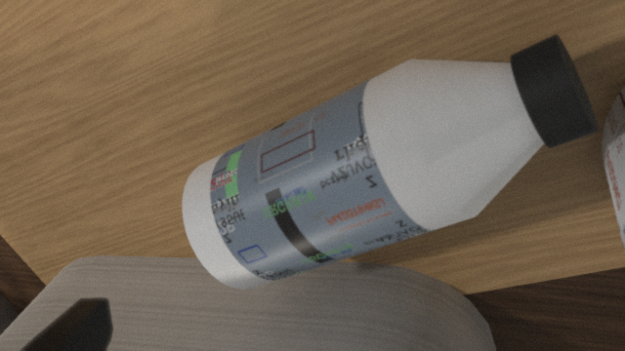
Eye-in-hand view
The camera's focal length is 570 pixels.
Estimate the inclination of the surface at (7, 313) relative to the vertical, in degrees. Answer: 6 degrees
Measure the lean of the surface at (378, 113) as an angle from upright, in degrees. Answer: 34 degrees
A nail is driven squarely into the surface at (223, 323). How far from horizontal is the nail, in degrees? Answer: 0 degrees
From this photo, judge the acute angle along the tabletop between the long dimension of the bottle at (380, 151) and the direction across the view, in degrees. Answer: 35 degrees
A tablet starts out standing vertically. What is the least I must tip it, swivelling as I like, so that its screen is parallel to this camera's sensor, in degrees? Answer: 52 degrees
